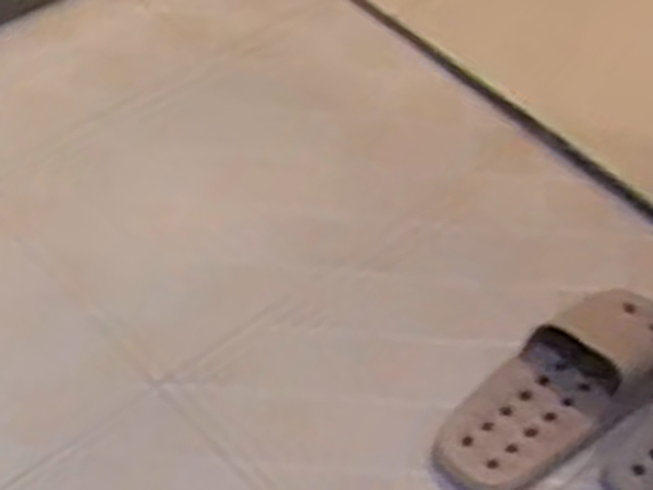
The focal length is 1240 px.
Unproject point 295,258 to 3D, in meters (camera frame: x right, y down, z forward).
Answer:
(-0.030, 0.013, 1.188)

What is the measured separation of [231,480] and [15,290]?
0.279m

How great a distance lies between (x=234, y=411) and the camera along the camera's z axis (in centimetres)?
107.7

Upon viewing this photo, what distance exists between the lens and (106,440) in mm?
1042

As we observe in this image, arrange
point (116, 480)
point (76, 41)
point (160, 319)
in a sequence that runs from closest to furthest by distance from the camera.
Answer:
point (116, 480)
point (160, 319)
point (76, 41)

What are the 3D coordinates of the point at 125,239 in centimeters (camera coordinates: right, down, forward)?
(-19.0, -0.5, 117.4)

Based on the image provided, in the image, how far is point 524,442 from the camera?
1.076 metres

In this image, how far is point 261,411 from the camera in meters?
1.085

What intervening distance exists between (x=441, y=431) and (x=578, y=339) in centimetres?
15.8

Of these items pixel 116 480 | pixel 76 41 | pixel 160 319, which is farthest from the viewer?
pixel 76 41

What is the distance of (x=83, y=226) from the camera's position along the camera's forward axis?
1.178 m

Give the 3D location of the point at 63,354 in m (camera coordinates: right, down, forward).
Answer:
(-0.236, 0.098, 1.117)

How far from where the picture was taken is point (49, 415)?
1115mm

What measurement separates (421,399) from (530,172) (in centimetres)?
32.5

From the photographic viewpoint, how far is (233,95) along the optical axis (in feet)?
4.405

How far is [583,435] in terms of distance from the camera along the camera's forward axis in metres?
1.080

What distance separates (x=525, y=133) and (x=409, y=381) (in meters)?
0.397

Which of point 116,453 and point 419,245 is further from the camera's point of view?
point 419,245

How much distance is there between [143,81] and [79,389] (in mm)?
474

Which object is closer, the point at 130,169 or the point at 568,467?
the point at 568,467

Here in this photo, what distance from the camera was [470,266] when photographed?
121.0cm

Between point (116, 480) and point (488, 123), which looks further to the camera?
point (488, 123)

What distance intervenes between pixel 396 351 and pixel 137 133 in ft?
1.168
